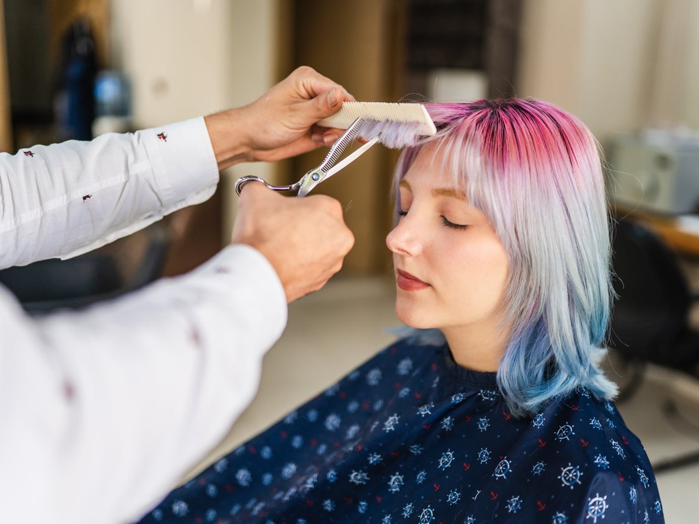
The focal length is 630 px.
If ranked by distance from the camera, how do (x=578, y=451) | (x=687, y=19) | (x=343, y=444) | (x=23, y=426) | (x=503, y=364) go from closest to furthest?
(x=23, y=426) → (x=578, y=451) → (x=503, y=364) → (x=343, y=444) → (x=687, y=19)

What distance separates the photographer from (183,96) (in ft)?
12.2

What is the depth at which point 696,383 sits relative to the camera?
3166mm

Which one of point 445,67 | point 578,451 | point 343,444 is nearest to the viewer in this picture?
point 578,451

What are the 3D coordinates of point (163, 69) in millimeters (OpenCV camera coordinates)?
(-1090, -1133, 3683)

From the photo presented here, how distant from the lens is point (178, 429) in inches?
21.8

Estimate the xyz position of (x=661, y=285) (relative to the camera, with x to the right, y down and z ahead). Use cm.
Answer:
(121, 9, 243)

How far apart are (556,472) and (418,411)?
347 mm

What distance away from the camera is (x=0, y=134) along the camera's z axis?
10.8 ft

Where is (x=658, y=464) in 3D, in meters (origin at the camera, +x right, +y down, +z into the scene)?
(1.23, 0.80, 2.49)

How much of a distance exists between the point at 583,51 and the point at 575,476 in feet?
9.70

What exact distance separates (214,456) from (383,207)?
2.92 meters

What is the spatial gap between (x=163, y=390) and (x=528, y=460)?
2.06ft

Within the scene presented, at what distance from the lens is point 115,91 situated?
362 centimetres

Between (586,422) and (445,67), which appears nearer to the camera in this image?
(586,422)

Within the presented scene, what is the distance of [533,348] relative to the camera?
3.56ft

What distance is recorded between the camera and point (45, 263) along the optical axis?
2064 mm

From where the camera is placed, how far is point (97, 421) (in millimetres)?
508

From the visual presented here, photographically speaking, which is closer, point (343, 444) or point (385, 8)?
point (343, 444)

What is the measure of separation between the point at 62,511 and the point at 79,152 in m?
0.67

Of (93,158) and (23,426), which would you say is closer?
(23,426)

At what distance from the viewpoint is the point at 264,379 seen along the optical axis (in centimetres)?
317

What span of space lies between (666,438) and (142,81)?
3.32m
